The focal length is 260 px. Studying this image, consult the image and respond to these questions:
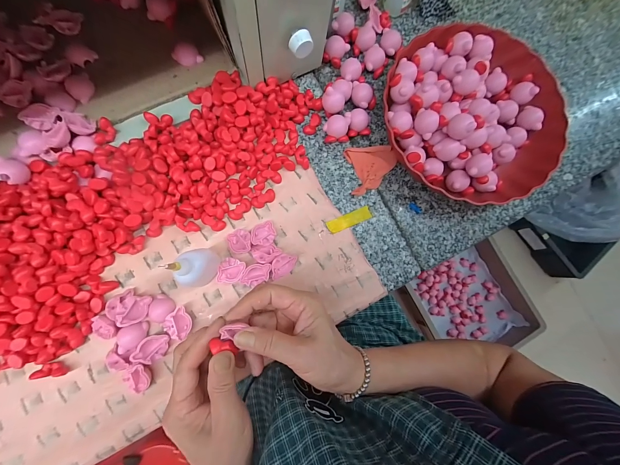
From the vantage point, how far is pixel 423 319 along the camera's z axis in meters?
0.981

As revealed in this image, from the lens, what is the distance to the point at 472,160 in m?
0.340

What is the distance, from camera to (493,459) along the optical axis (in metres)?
0.174

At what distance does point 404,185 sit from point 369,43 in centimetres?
21.2

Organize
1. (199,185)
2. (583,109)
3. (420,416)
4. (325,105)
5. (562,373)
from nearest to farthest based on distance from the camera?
(420,416) → (199,185) → (325,105) → (583,109) → (562,373)

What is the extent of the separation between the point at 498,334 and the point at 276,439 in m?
1.256

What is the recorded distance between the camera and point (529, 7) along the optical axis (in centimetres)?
44.5

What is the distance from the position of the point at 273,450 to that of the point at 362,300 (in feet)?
0.583

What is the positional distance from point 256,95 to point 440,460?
1.302ft

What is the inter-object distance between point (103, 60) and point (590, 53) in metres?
0.752

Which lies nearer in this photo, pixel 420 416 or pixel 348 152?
pixel 420 416

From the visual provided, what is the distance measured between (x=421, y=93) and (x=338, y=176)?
14.6cm

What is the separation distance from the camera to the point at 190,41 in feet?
1.080

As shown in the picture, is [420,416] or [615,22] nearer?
[420,416]

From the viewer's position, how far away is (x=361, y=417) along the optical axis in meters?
0.249

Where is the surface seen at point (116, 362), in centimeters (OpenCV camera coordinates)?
(-20.8, 13.9, 27.9)

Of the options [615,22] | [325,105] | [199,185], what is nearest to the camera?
[199,185]

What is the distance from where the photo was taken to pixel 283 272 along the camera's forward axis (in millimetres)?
317

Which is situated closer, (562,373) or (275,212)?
(275,212)

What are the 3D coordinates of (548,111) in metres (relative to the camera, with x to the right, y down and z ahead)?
(0.336, -0.170, 0.367)

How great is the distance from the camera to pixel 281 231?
1.078ft

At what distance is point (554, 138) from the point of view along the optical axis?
0.359 metres

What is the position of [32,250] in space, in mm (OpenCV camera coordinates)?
(-279, 18, 263)
